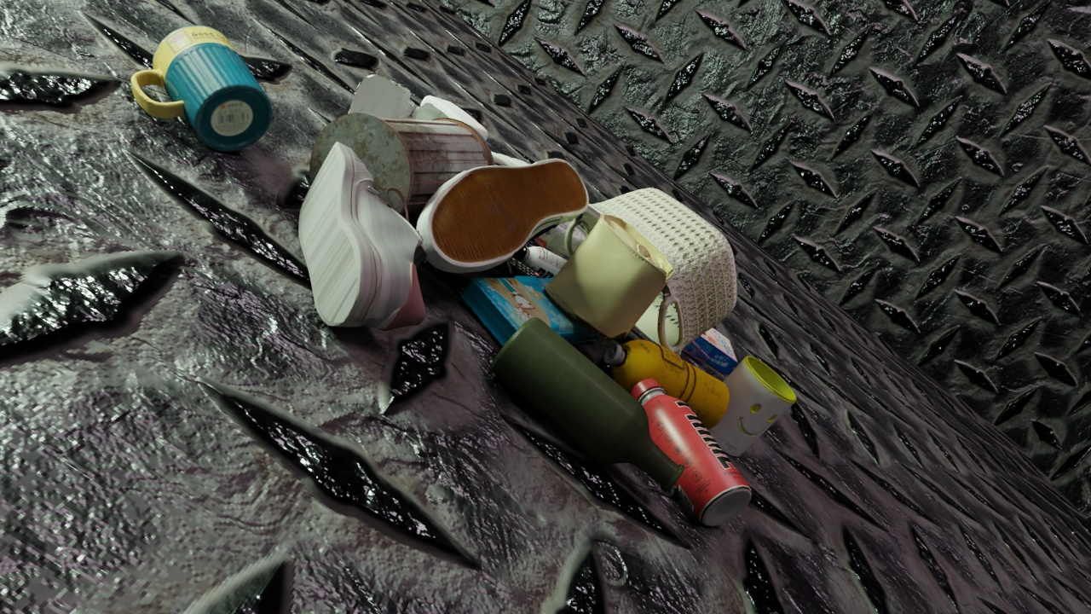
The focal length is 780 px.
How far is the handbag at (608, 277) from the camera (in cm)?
92.8
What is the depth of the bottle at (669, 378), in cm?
95.5
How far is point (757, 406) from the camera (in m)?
0.971
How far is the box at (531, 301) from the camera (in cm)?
93.4
